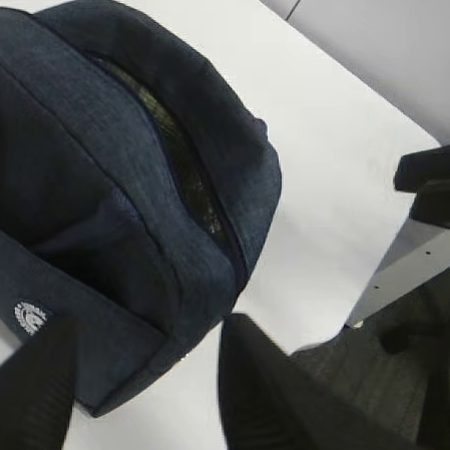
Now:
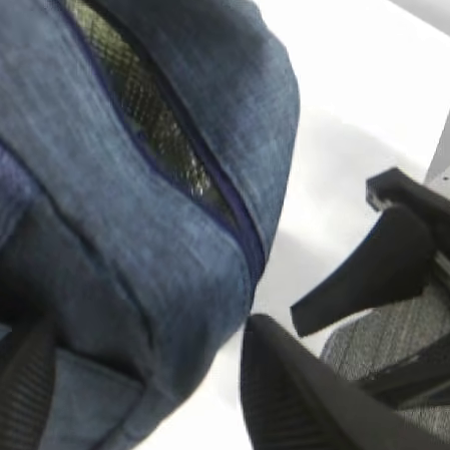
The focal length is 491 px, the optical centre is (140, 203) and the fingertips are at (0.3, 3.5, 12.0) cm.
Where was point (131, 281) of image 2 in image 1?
[177, 269]
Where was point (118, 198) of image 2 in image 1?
[172, 228]
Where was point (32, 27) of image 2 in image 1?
[140, 135]
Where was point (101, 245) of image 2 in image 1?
[166, 250]
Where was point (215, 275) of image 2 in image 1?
[217, 277]
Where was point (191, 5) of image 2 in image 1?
[222, 119]
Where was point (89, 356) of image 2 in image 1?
[138, 315]
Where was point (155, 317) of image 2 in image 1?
[186, 289]
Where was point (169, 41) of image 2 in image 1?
[206, 135]
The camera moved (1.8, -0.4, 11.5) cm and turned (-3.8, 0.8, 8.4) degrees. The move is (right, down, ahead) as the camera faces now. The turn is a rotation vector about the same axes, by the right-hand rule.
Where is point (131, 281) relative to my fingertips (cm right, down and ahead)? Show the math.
In image 1: (177, 269)
Lens distortion: small
With the camera's turn undone = (177, 269) rotated by (3.8, -0.8, -8.4) degrees = (177, 231)
Parallax in y = 231 − 281 = -50 px
Pixels from centre = 231 − 203 = 28 px
Depth = (focal length × move down − pixels from centre × move ahead) ÷ parallax = (491 × (-0.4) − 28 × 11.5) ÷ (-50) = (-196.4 − 322) ÷ (-50) = -518.4 ÷ (-50) = 10.4 cm
Right of the camera = (x − centre x) × depth ÷ focal length = (131 − 140) × 10.4 ÷ 491 = -0.2 cm
Down from the camera = (y − centre y) × depth ÷ focal length = (281 − 203) × 10.4 ÷ 491 = 1.7 cm
Offset = (right, down, depth) − fingertips = (-0.2, 1.7, 10.4) − (0.3, 3.5, 12.0) = (-0.5, -1.8, -1.6) cm
Between the fingers? no
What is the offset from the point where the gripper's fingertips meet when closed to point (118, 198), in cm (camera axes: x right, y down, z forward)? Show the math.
In image 1: (172, 228)
Lens distortion: small
With the camera's turn undone = (172, 228) rotated by (3.8, -0.8, -8.4) degrees = (166, 191)
Parallax in x = 166 − 118 = 48 px
Pixels from centre = 166 − 140 = 26 px
Depth = (focal length × move right − pixels from centre × move ahead) ÷ parallax = (491 × 1.8 − 26 × 11.5) ÷ 48 = (883.8 − 299) ÷ 48 = 584.8 ÷ 48 = 12.2 cm
Right of the camera = (x − centre x) × depth ÷ focal length = (118 − 140) × 12.2 ÷ 491 = -0.5 cm
Down from the camera = (y − centre y) × depth ÷ focal length = (198 − 203) × 12.2 ÷ 491 = -0.1 cm
Offset = (right, down, depth) − fingertips = (-0.5, -0.1, 12.2) − (0.3, 3.5, 12.0) = (-0.8, -3.6, 0.2) cm
Between the fingers? no
